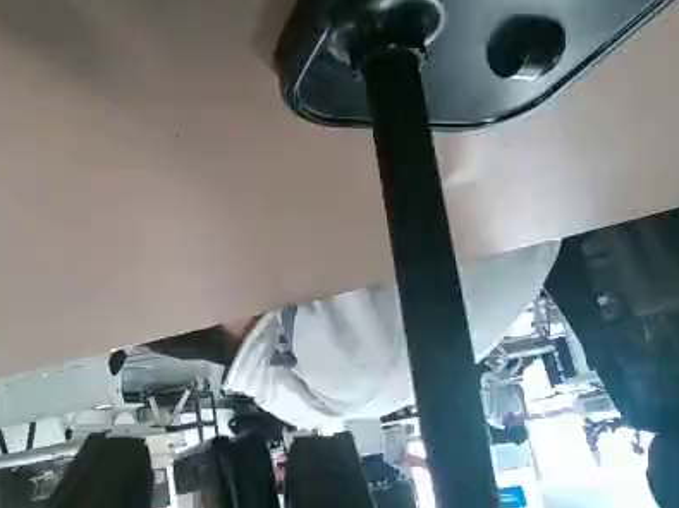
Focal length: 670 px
Between point (97,86) and point (146,211), what's the distance, in cm? Answer: approx. 13.1 cm
What distance is point (547,347) from the camera at, in cm? Answer: approx. 535.5 cm
Depth reading at point (98,222), in cm? Answer: approx. 36.7 cm
So how far is point (485,242) from point (310,412), in cm? Answer: approx. 28.9 cm
